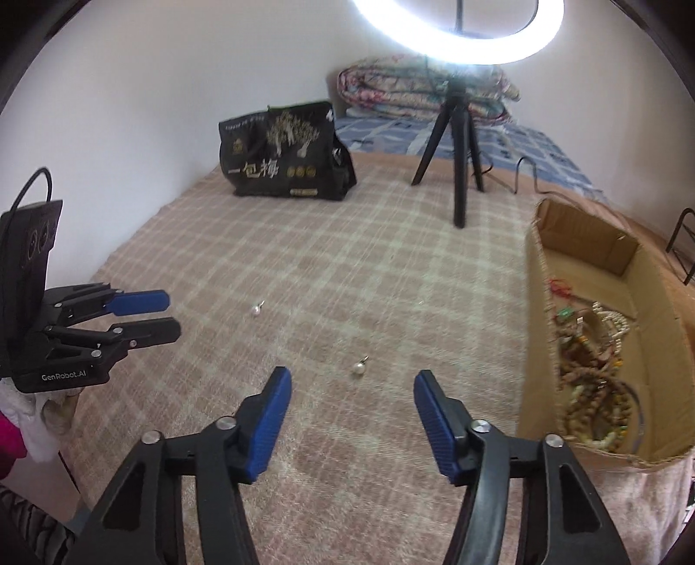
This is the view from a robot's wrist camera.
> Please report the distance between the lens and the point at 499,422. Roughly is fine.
roughly 15 cm
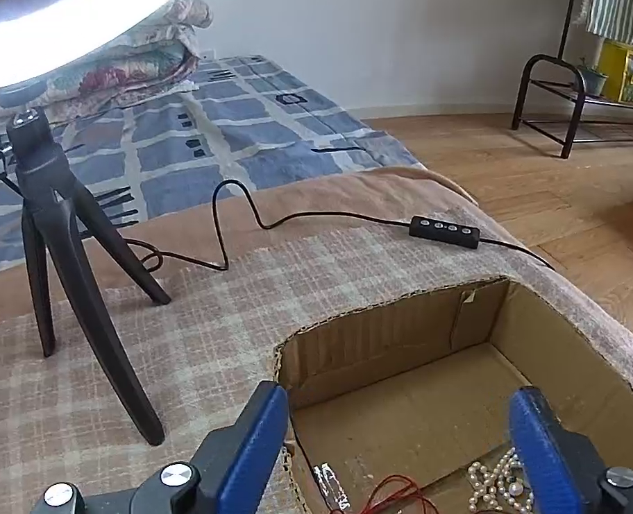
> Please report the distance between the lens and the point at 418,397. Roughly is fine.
roughly 25 cm
